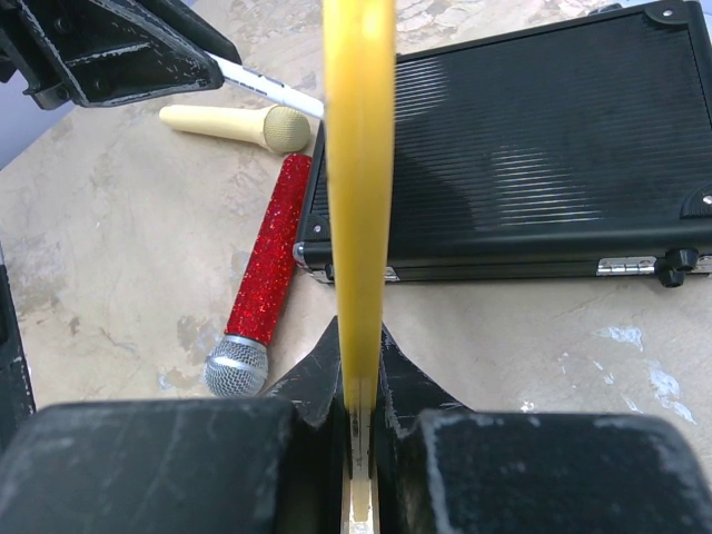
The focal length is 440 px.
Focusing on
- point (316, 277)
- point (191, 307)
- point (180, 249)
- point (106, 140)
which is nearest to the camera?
point (316, 277)

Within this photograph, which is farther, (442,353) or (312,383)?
(442,353)

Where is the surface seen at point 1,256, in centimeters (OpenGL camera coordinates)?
(-49.6, 2.4, -59.0)

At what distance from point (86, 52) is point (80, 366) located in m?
0.353

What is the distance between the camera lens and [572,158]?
0.943ft

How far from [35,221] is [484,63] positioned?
24.15 inches

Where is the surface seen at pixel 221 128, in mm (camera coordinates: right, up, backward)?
(-161, 163, -489)

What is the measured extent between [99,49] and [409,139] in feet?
0.691

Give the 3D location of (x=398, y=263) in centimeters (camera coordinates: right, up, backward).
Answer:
(2.4, 0.8, -31.3)

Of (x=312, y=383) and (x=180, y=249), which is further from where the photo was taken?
(x=180, y=249)

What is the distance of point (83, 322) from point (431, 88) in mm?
437

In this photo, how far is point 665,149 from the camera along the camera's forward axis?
0.267 m

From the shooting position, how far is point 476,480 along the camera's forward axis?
30mm

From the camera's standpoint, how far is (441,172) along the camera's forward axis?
31.9cm

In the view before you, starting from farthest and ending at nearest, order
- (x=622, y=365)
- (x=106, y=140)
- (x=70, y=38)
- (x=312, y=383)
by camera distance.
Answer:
1. (x=106, y=140)
2. (x=622, y=365)
3. (x=70, y=38)
4. (x=312, y=383)

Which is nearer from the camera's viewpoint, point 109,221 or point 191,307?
point 191,307

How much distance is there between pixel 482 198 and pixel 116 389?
384 millimetres

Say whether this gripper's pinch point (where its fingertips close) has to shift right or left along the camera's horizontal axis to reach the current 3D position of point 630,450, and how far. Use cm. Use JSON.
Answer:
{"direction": "right", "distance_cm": 2.1}

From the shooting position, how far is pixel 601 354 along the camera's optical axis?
0.287 m

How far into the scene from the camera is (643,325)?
0.286 m

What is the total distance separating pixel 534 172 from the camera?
0.292 meters

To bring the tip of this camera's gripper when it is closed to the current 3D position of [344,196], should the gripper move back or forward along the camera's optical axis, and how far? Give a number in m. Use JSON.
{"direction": "back", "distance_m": 0.090}

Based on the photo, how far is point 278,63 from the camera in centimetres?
54.9

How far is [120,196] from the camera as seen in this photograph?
551 mm

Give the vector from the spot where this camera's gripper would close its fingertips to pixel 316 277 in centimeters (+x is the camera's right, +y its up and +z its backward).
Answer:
(-3.8, 1.5, -20.9)

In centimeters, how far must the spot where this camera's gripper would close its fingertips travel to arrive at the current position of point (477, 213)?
17.5

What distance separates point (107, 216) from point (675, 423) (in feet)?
1.988
